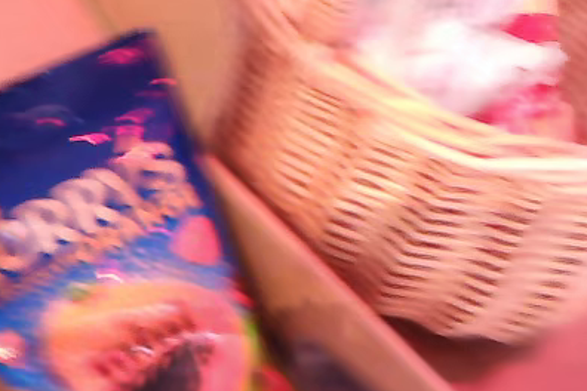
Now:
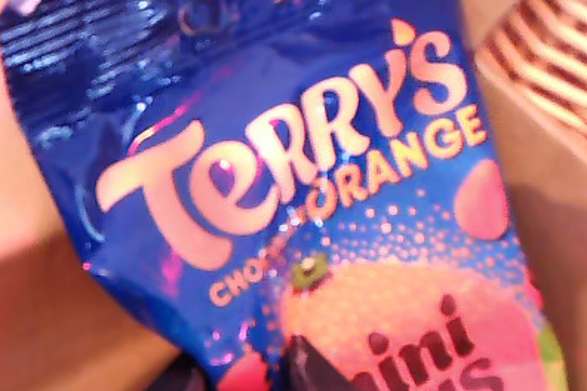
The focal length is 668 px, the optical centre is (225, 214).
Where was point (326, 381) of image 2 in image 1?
on the gripper
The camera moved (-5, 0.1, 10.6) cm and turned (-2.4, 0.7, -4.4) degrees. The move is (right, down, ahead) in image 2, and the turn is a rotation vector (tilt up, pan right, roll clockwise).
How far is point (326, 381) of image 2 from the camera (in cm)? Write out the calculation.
Same point in image 1: it moves with the camera, so can't triangulate
Depth by eye ≈ 10.9 cm
